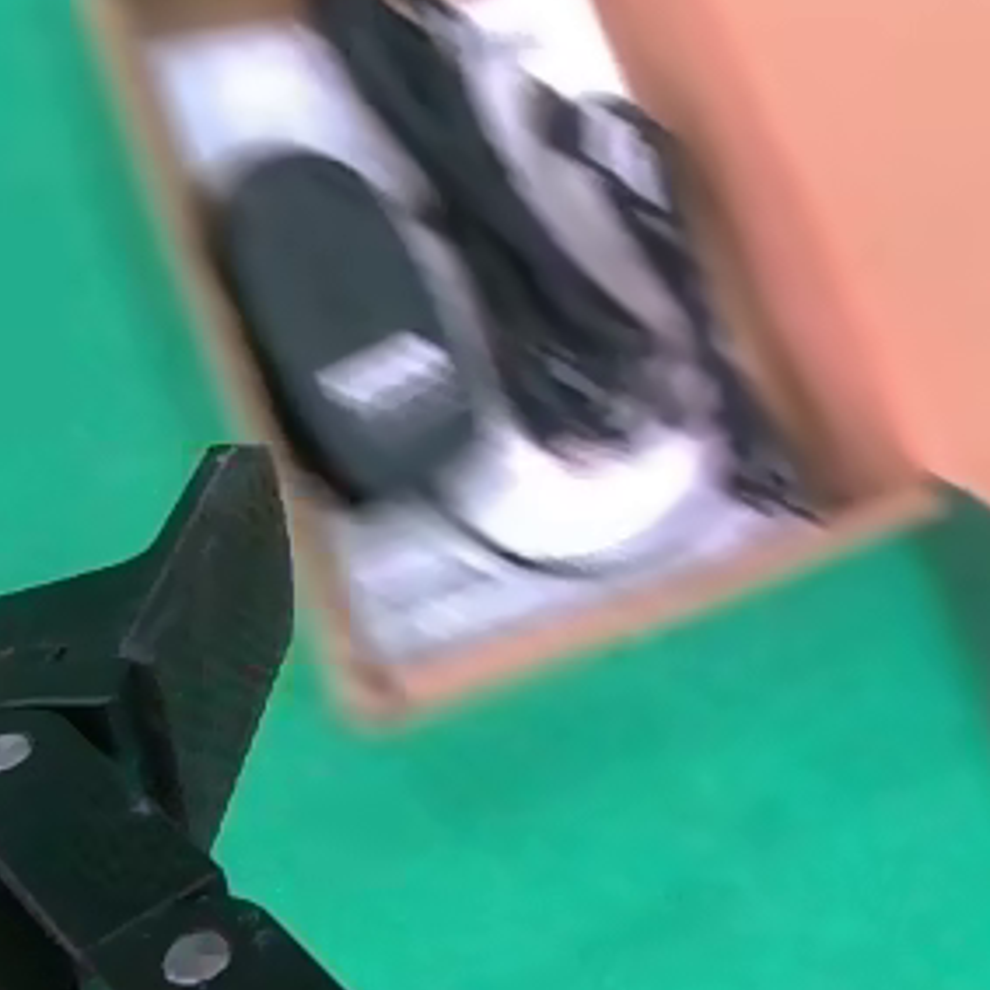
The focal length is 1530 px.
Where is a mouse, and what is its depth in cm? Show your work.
Position in the image: (348, 337)
Endpoints: (246, 170), (431, 483)
Size in pixels = √((431 - 246)² + (483 - 170)²) = 364 px
Real size ≈ 10.7 cm
Depth = focal length × real size / size in pixels = 1530 × 10.7 / 364 = 45.0 cm
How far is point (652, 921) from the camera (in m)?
0.44
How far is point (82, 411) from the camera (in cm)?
42.7
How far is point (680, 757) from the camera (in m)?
0.46
